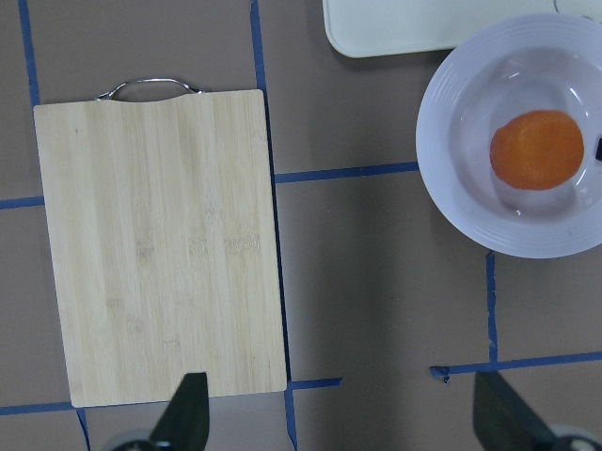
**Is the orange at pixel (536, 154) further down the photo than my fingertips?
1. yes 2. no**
2. no

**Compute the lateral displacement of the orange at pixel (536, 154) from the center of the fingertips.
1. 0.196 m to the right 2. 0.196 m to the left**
1. 0.196 m to the right

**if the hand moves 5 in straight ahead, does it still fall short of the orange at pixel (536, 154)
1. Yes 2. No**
1. Yes

